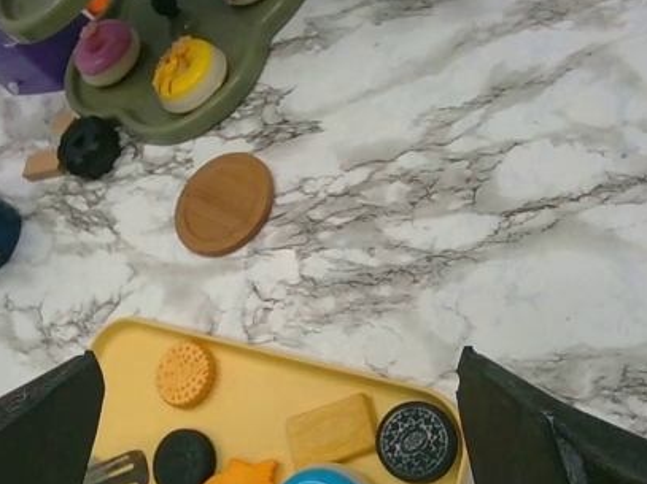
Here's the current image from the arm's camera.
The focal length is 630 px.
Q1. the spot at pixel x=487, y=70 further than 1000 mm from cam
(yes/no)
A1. no

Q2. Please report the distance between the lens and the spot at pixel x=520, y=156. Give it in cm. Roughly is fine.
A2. 41 cm

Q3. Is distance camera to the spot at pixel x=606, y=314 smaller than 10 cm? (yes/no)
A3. no

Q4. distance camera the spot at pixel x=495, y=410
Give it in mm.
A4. 120 mm

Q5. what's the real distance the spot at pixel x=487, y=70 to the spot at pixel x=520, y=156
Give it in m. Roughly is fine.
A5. 0.08 m

